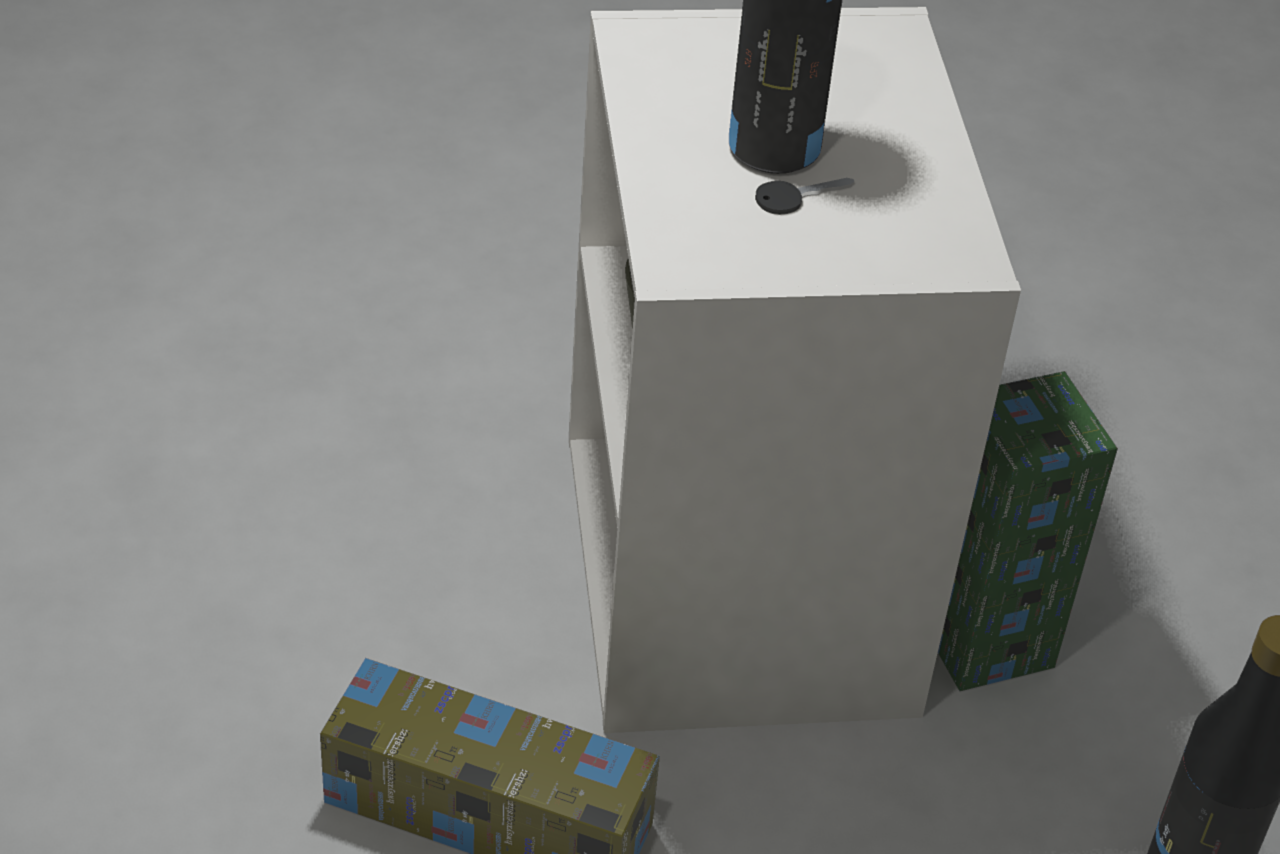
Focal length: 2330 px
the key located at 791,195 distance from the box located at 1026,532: 0.28 m
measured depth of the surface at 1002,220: 1.87 m
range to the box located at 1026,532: 1.42 m
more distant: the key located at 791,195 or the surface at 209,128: the surface at 209,128
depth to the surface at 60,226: 1.80 m
